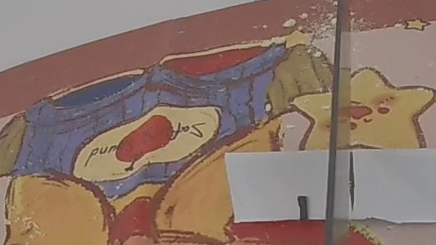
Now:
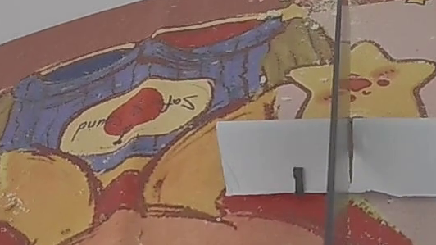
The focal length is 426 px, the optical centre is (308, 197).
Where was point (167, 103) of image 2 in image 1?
[176, 130]
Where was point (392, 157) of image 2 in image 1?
[392, 185]
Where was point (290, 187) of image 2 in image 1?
[295, 214]
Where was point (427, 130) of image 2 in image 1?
[424, 159]
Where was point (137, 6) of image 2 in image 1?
[144, 31]
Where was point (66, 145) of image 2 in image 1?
[79, 170]
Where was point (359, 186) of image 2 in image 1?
[360, 213]
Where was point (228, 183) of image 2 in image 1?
[236, 210]
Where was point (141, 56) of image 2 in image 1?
[150, 82]
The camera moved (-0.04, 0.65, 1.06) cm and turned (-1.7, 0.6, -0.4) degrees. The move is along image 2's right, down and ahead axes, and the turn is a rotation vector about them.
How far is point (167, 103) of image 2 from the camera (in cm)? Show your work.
Same point in image 1: (176, 130)
Lens distortion: too large to triangulate
Depth by eye ≈ 24.3 cm
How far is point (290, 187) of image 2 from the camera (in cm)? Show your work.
Same point in image 1: (295, 214)
Lens distortion: small
Corrected for the turn = (295, 214) rotated by (1.7, -0.6, 0.4) degrees = (290, 201)
Shift in y = 201 - 187 = 14 px
Pixels from centre = 201 - 197 = 4 px
Depth = (focal length * move down - pixels from centre * move ahead) / shift = (426 * 0.65 - 4 * 1.06) / 14 = (276.9 - 4.24) / 14 = 272.66 / 14 = 19.5 cm
